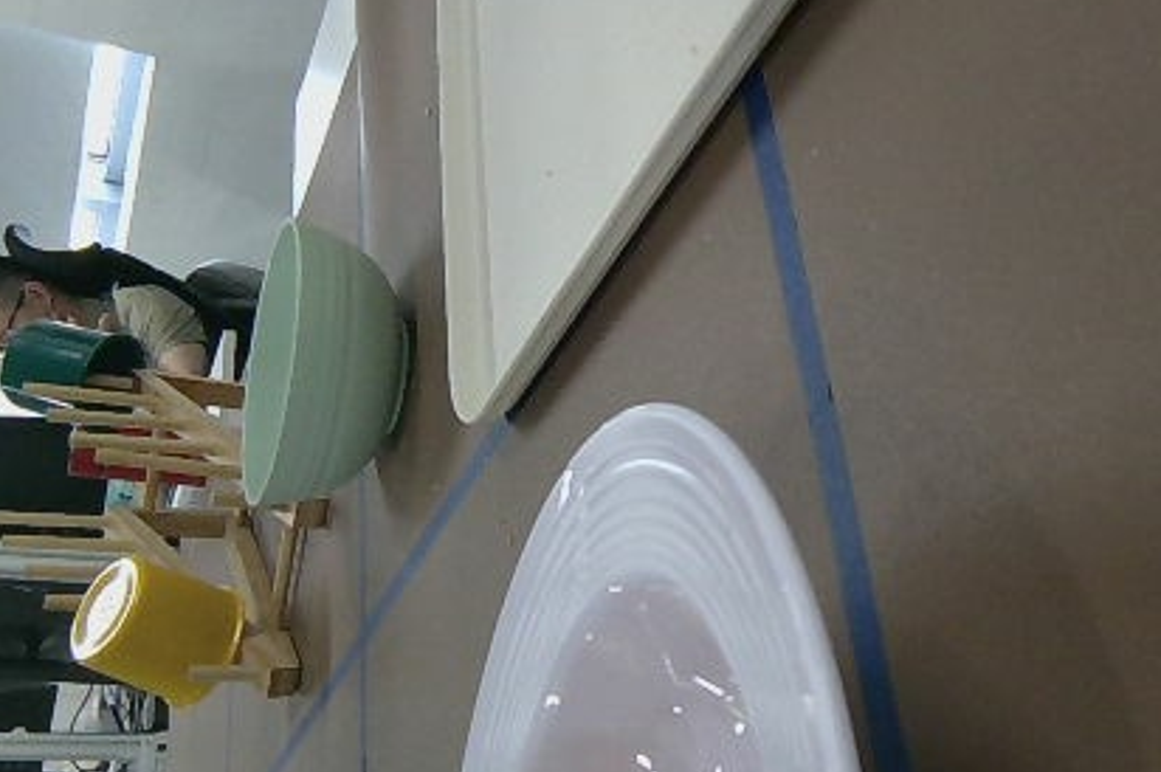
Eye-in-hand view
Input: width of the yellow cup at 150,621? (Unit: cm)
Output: Looks like 9.3 centimetres.
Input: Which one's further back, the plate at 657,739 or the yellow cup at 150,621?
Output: I think the yellow cup.
